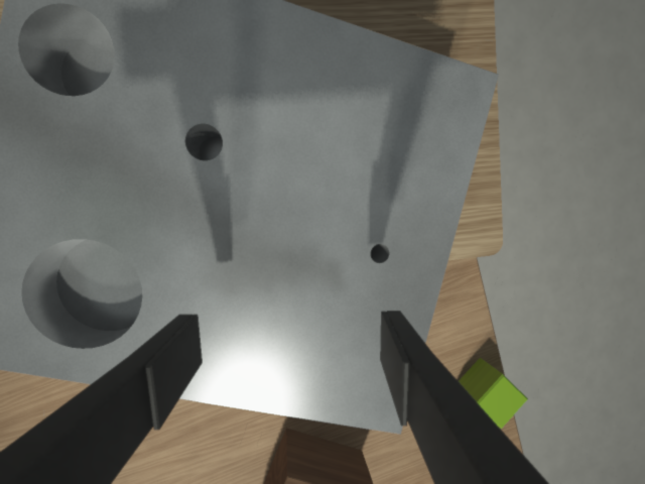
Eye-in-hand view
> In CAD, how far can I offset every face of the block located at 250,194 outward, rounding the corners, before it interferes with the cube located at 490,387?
7.6 centimetres.
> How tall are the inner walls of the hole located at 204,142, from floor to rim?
2.5 centimetres.
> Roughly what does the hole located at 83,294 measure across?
4.8 centimetres.
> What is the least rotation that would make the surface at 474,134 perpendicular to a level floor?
90 deg.
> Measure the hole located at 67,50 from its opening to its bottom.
2.6 centimetres.
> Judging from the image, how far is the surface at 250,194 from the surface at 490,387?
21.0 centimetres.
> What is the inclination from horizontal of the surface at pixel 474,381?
90 deg.
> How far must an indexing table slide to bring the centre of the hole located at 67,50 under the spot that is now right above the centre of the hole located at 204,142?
6.3 centimetres.
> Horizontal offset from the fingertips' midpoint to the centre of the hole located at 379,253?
4.9 centimetres.
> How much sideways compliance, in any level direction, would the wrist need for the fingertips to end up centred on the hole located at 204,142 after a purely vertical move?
8.0 centimetres.
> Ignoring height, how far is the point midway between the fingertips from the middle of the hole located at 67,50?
13.8 centimetres.
